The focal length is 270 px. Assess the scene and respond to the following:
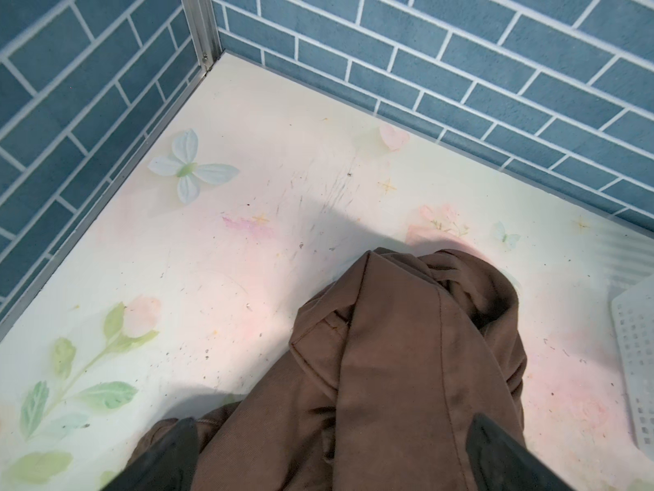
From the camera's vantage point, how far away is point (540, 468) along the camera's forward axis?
0.062 metres

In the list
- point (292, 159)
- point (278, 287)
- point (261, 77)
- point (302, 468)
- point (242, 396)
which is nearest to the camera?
point (302, 468)

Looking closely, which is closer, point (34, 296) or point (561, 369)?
point (34, 296)

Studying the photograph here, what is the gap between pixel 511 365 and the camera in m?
0.291

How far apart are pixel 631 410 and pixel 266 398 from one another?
0.473 meters

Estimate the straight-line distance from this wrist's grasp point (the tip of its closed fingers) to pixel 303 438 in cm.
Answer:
22.2

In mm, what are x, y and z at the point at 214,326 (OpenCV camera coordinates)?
(-130, 88, 318)

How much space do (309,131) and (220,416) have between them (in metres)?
0.381

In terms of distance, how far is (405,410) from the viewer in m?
0.242

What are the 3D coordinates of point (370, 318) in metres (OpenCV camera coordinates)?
(0.043, 0.067, 0.261)

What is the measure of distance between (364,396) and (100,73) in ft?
1.568

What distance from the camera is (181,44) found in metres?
0.468

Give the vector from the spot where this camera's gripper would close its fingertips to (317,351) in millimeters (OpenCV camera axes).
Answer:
(-10, 42, 176)

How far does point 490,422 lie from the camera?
0.262 feet

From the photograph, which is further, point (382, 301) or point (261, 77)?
point (261, 77)

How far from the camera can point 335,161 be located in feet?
1.418

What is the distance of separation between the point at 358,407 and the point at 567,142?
1.567 feet

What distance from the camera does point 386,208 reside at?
412 mm

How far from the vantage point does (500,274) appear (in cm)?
32.0

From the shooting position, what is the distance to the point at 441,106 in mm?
452

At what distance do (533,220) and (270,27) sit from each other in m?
0.514

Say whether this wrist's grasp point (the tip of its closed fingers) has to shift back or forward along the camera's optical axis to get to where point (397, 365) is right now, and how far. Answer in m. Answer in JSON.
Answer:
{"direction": "forward", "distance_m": 0.163}

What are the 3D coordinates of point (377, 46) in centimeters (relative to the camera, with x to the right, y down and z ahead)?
(7.5, -27.5, 42.2)

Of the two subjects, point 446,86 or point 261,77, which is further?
point 261,77

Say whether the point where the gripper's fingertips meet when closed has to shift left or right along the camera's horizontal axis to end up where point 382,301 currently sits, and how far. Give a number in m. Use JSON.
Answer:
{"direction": "right", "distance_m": 0.051}

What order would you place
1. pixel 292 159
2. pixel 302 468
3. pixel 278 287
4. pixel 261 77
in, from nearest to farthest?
pixel 302 468 → pixel 278 287 → pixel 292 159 → pixel 261 77

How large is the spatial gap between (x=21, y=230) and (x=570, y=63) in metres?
0.695
